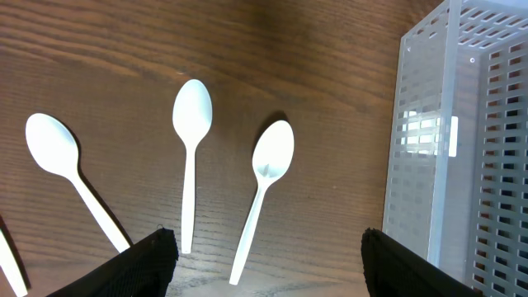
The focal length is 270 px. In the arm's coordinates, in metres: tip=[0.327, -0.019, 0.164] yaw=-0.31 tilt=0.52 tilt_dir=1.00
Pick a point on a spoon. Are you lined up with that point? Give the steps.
Spoon: pixel (274, 148)
Spot straight below the gripper: (238, 190)
Offset right in the image ≈ 0.034 m
Offset up in the image ≈ 0.042 m
Image right, in the arm's axes = (cos(yaw), sin(yaw)) = (cos(-0.31), sin(-0.31)) = (0.952, -0.305)
Image up, in the arm's axes = (-sin(yaw), cos(yaw)) = (0.305, 0.952)
Move = offset right × image right + offset up × image up = 0.034 × (0.952, -0.305) + 0.042 × (0.305, 0.952) = (0.045, 0.030) m
New position = tip + move = (0.327, -0.019) + (0.045, 0.030) = (0.372, 0.011) m
Length of the move = √(0.045² + 0.030²) = 0.054 m
Lined up (within 0.02 m)? 0.054 ≥ 0.02, so no
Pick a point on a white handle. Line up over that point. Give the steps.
White handle: pixel (103, 219)
Spot straight below the gripper: (238, 190)
Offset right in the image ≈ -0.126 m
Offset up in the image ≈ -0.026 m
Image right, in the arm's axes = (cos(yaw), sin(yaw)) = (cos(-0.31), sin(-0.31)) = (0.952, -0.305)
Image up, in the arm's axes = (-sin(yaw), cos(yaw)) = (0.305, 0.952)
Move = offset right × image right + offset up × image up = -0.126 × (0.952, -0.305) + (-0.026) × (0.305, 0.952) = (-0.128, 0.014) m
New position = tip + move = (0.327, -0.019) + (-0.128, 0.014) = (0.199, -0.005) m
Length of the move = √((-0.128)² + 0.014²) = 0.129 m
Lined up to begin with (within 0.02 m)? 0.129 ≥ 0.02, so no
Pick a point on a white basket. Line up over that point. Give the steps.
White basket: pixel (455, 217)
Spot straight below the gripper: (238, 190)
Offset right in the image ≈ 0.244 m
Offset up in the image ≈ -0.032 m
Image right, in the arm's axes = (cos(yaw), sin(yaw)) = (cos(-0.31), sin(-0.31)) = (0.952, -0.305)
Image up, in the arm's axes = (-sin(yaw), cos(yaw)) = (0.305, 0.952)
Move = offset right × image right + offset up × image up = 0.244 × (0.952, -0.305) + (-0.032) × (0.305, 0.952) = (0.223, -0.105) m
New position = tip + move = (0.327, -0.019) + (0.223, -0.105) = (0.550, -0.124) m
Length of the move = √(0.223² + (-0.105)²) = 0.246 m
Lined up to begin with (within 0.02 m)? 0.246 ≥ 0.02, so no
